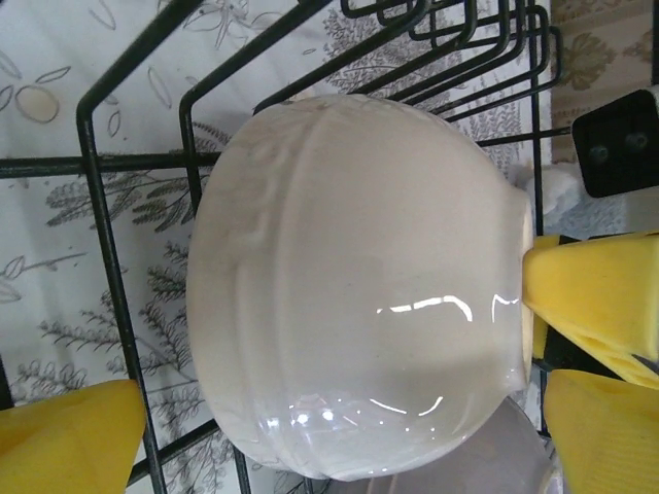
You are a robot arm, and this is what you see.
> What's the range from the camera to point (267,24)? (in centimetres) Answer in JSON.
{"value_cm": 15.9}
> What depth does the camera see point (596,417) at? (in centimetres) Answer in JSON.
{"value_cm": 7.5}
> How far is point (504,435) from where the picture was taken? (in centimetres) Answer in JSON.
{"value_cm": 15.5}
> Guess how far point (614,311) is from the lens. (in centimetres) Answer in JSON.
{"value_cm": 10.8}
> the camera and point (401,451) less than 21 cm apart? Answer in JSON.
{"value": true}
